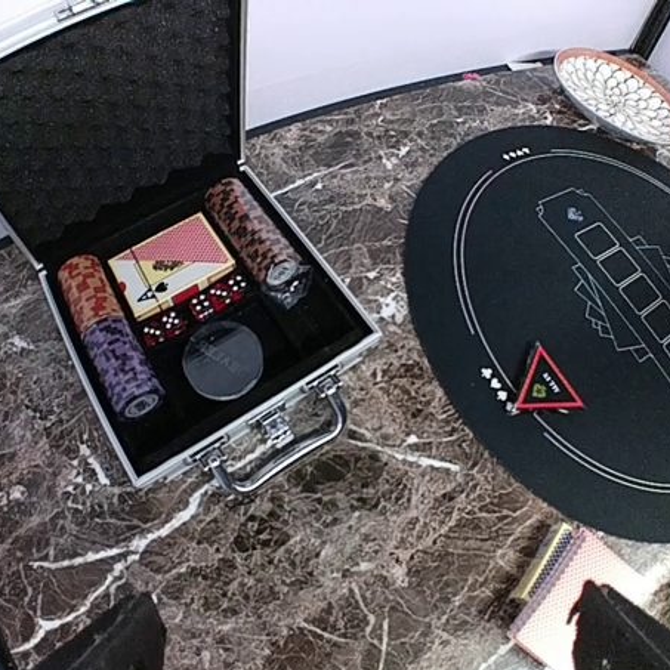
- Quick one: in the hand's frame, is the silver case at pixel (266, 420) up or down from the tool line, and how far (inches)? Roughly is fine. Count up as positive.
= -4
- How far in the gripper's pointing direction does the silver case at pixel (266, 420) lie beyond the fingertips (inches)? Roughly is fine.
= 9
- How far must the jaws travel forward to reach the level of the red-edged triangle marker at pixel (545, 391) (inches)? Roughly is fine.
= 11
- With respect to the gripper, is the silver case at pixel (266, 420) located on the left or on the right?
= left
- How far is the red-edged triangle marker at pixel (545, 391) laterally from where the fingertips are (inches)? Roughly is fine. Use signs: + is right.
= 6
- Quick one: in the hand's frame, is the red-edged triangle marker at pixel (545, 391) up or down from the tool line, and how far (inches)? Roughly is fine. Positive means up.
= -4
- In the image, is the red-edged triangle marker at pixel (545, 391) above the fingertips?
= yes
